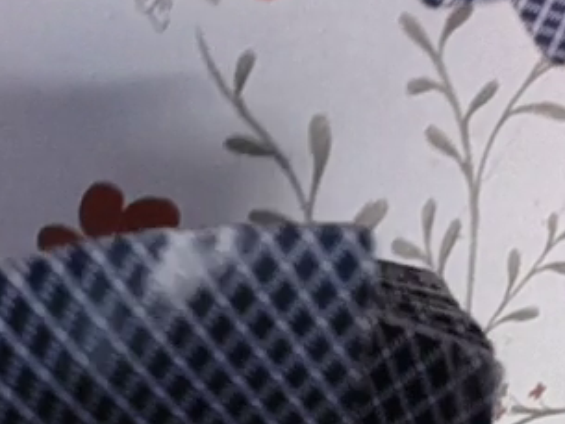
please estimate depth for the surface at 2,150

About 3.0 inches

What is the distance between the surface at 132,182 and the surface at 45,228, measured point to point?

About 0.5 inches

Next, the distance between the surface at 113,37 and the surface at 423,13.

About 1.8 inches

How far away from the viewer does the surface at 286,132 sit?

About 3.5 inches

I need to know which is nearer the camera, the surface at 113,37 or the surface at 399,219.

The surface at 113,37

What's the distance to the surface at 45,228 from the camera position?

About 3.2 inches

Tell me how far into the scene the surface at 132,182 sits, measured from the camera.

About 3.3 inches

